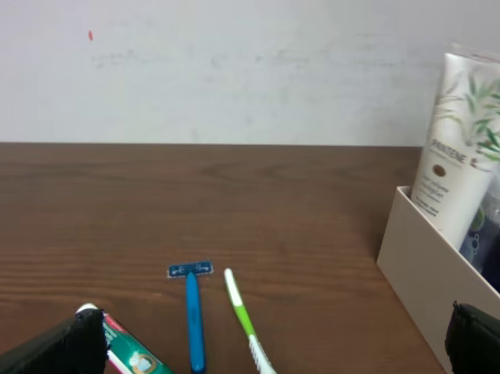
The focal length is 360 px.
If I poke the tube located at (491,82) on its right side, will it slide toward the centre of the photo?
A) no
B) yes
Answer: B)
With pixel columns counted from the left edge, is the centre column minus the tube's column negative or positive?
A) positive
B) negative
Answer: B)
